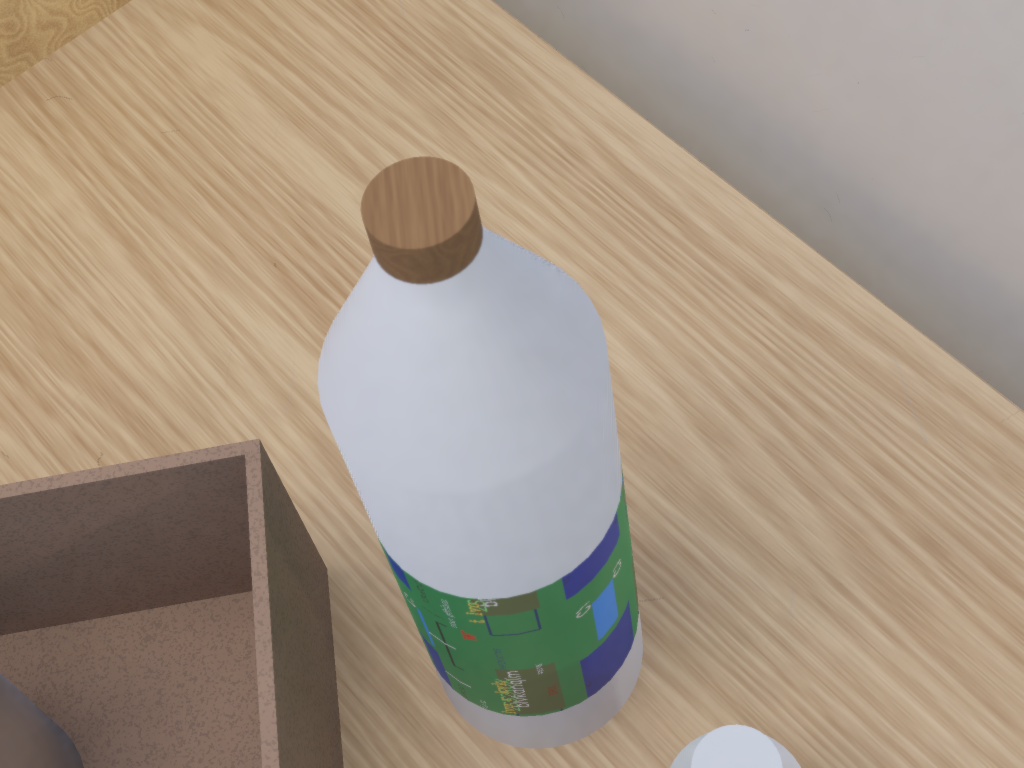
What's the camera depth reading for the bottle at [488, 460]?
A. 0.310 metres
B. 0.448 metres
B. 0.448 metres
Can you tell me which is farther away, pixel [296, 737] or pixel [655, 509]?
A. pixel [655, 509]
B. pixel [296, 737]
A. pixel [655, 509]
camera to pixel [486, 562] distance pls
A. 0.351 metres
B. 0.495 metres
B. 0.495 metres
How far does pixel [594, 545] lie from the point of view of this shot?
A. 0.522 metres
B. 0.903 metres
A. 0.522 metres
